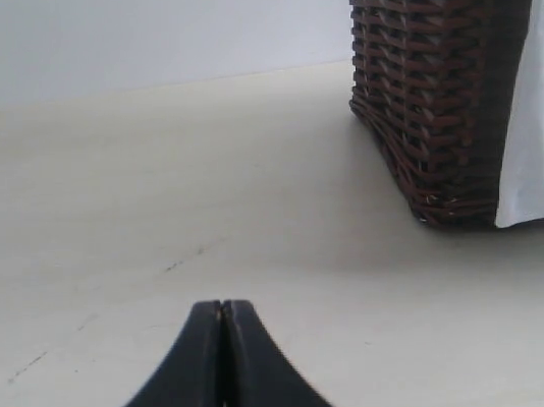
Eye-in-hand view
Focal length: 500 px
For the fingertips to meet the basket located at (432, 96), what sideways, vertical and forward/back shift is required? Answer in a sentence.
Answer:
That's 14.7 cm to the right, 2.0 cm up and 25.1 cm forward.
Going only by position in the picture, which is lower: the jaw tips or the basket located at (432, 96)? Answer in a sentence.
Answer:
In the picture, the jaw tips appear lower than the basket located at (432, 96).
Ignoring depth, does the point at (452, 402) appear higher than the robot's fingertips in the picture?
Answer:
No.
